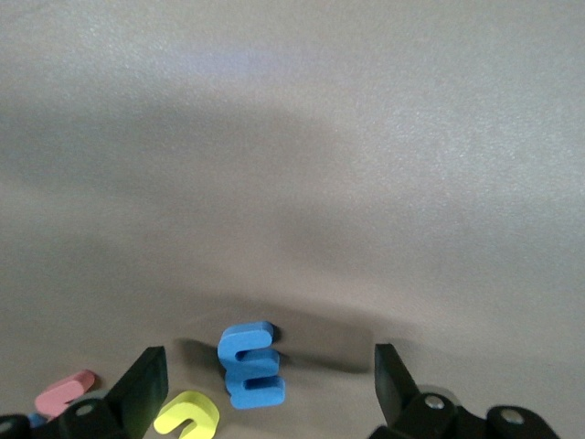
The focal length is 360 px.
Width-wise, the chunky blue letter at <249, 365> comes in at 2.3 centimetres.
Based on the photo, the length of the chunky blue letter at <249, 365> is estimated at 3.7 centimetres.
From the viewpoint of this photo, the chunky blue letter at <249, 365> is 14.7 centimetres away.
